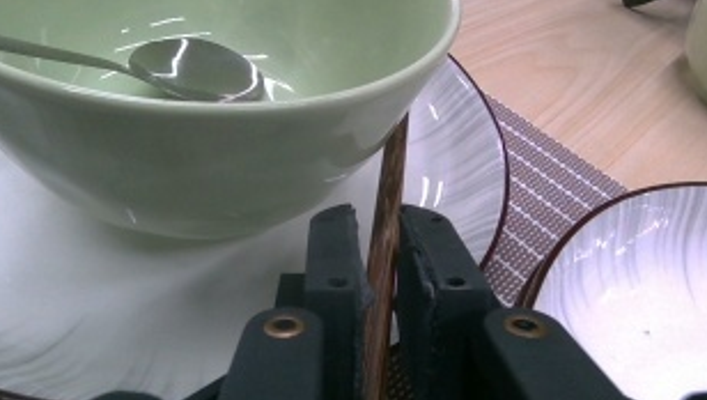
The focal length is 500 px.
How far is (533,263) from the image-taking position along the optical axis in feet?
0.552

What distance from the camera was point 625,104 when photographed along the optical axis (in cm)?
25.4

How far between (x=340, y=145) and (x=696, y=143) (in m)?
0.218

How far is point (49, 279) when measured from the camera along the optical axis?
128 mm

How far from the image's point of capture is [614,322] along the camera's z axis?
0.135 m

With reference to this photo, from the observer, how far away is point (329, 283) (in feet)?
0.254

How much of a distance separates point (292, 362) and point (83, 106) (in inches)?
1.91

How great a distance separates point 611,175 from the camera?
8.31 inches

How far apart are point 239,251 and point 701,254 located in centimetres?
13.6

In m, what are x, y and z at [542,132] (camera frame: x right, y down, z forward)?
(0.082, -0.029, 0.221)

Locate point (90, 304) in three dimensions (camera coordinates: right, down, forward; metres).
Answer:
(-0.069, 0.027, 0.126)

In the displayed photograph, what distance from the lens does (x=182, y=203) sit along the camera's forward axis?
0.318 feet

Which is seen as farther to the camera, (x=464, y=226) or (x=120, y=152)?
(x=464, y=226)

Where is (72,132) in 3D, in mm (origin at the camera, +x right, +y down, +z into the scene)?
(-45, -11, 77)

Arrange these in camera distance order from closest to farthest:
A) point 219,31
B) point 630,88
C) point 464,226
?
point 464,226 < point 219,31 < point 630,88

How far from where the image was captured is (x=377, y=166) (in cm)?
18.4

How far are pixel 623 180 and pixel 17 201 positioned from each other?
8.75 inches

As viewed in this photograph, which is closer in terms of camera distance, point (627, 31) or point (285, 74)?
point (285, 74)

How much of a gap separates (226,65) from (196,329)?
0.086 metres

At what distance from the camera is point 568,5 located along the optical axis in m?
0.323

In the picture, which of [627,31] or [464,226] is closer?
[464,226]

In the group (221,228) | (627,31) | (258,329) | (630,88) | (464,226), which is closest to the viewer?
(258,329)
